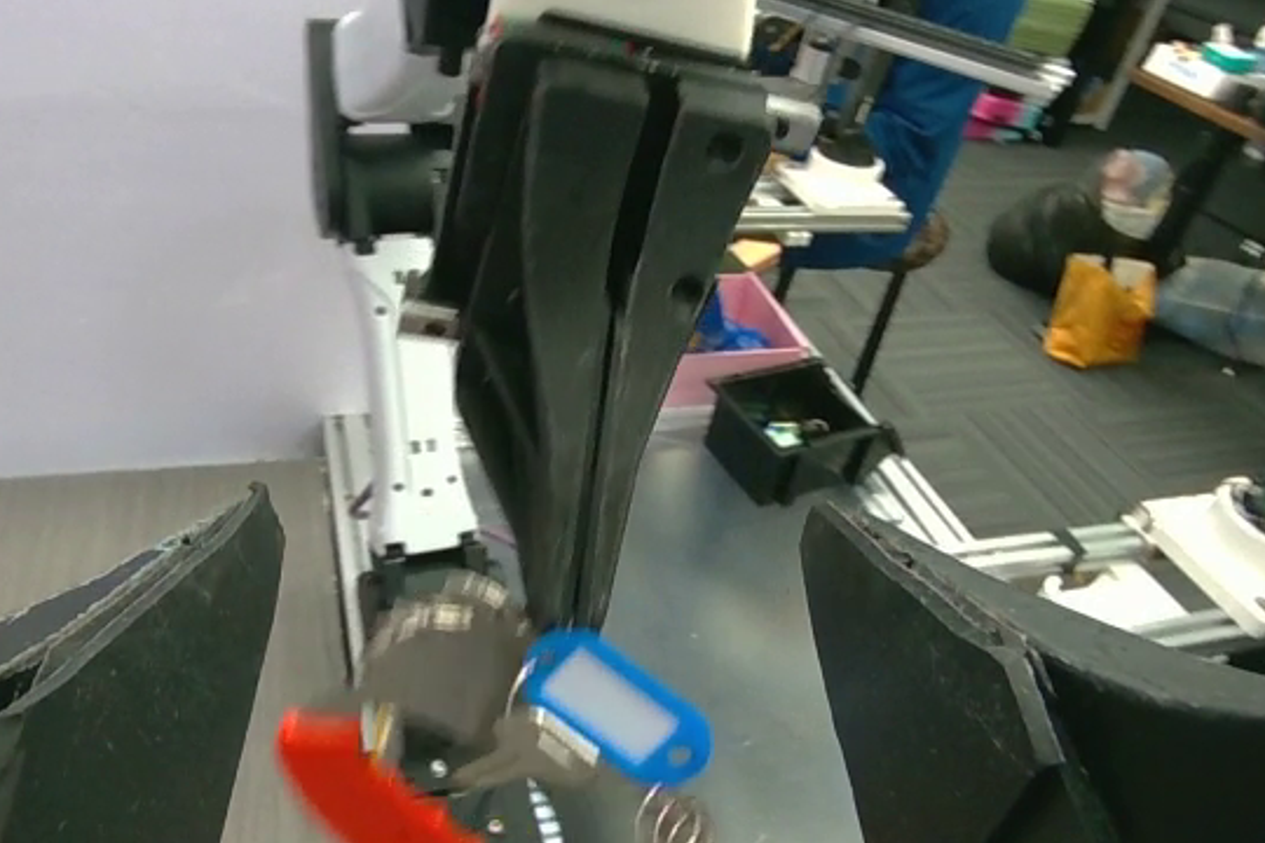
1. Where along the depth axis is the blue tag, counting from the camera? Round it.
The distance from the camera to the blue tag is 0.20 meters.
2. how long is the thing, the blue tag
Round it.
At full length, the blue tag measures close to 0.04 meters.
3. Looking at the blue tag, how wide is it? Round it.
Side to side, the width of the blue tag is about 0.02 meters.
